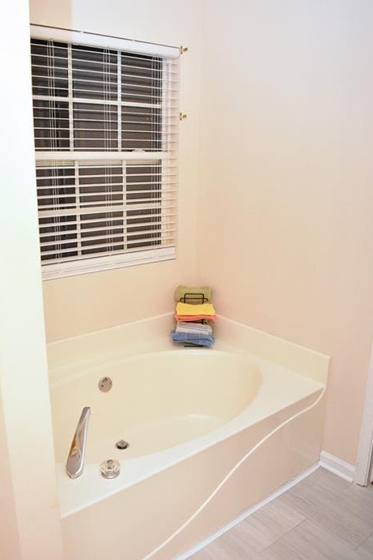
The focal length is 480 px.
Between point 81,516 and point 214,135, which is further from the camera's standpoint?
point 214,135

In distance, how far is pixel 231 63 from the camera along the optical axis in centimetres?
271

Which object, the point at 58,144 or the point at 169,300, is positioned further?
the point at 169,300

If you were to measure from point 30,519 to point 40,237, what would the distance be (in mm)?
1433

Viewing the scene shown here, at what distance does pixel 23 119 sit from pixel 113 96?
4.97 ft

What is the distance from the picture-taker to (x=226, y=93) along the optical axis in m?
2.77

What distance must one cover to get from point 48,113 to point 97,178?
0.42 m

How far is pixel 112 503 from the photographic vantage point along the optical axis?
1728mm

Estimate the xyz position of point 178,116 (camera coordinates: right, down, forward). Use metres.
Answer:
(-0.05, -0.97, 2.86)

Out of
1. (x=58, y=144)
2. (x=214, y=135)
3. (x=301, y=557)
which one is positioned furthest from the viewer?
(x=214, y=135)

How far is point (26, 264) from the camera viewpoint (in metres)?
1.28

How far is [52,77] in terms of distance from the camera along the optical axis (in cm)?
237

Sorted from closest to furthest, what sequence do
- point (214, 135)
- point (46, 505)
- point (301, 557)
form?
point (46, 505), point (301, 557), point (214, 135)

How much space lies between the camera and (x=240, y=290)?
9.60 feet

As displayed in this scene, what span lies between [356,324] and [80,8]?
2042 millimetres

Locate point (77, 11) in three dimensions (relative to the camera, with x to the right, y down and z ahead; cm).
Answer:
(-53, -129, 232)

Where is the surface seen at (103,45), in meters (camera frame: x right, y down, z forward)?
(-0.42, -1.19, 2.45)

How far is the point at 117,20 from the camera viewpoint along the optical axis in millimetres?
2469

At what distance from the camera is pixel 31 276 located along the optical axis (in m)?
1.29

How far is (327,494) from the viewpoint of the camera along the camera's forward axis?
2.39 meters

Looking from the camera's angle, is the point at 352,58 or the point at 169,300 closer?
the point at 352,58

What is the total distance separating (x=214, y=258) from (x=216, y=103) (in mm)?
931

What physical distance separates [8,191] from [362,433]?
2.06 metres
